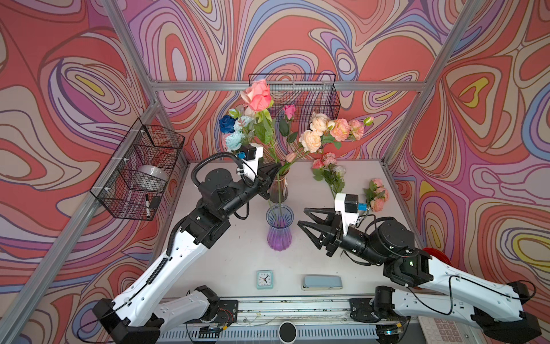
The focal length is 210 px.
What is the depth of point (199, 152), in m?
1.229
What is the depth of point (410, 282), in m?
0.439
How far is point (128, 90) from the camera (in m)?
0.803
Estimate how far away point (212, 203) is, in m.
0.440
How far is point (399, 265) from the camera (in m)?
0.440
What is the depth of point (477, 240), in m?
0.704
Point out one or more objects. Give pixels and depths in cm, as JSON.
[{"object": "cream carnation stem", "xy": [310, 140], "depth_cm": 71.6}, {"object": "purple glass vase", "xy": [279, 218], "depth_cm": 81.7}, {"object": "pink carnation stem", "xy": [342, 130], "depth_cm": 70.5}, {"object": "pink tulip bud stem", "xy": [289, 157], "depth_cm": 83.2}, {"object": "small teal alarm clock", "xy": [264, 278], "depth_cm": 79.6}]
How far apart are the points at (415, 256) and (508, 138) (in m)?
0.493
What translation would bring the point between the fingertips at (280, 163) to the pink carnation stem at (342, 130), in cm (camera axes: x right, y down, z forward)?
21.1, -12.1, 11.3
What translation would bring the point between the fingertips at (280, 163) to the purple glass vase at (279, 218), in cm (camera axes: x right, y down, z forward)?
0.2, 19.3, 22.5
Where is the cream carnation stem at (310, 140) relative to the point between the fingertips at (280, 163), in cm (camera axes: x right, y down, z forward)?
10.6, -8.9, 12.3
